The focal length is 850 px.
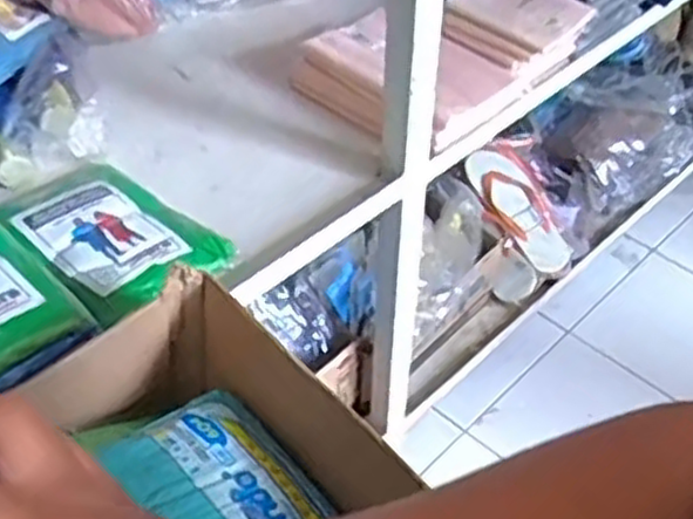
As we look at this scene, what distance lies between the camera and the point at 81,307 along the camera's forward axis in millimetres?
719

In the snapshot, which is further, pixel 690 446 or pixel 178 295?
pixel 178 295

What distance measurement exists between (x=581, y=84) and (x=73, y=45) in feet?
3.283

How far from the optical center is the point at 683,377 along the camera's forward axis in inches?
60.24

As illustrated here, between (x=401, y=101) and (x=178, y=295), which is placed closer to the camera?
(x=178, y=295)

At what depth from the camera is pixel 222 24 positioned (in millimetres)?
1148

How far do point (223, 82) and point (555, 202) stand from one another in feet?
2.326

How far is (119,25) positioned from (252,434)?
22.89 inches

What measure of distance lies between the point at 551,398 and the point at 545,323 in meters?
0.167

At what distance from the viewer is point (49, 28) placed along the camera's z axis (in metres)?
0.993

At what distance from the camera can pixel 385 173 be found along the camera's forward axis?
35.68 inches

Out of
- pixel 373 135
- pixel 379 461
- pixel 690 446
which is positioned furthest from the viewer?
pixel 373 135

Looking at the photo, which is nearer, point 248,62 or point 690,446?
point 690,446

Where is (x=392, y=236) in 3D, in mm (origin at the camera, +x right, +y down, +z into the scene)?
(52, -22, 928)

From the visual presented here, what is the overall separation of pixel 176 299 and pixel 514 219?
0.929 m

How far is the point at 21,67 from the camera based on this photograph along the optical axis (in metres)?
0.937

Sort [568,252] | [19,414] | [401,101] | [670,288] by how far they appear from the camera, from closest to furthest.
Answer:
[19,414], [401,101], [568,252], [670,288]

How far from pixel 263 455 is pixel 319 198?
1.035 ft

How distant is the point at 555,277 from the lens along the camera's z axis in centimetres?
144.0

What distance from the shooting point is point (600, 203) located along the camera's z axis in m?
1.586

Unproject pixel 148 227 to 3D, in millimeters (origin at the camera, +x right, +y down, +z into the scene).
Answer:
(-183, -26, 832)

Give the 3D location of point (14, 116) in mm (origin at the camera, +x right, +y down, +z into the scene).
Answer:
(-325, -136, 902)

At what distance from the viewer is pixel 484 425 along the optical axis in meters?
1.416
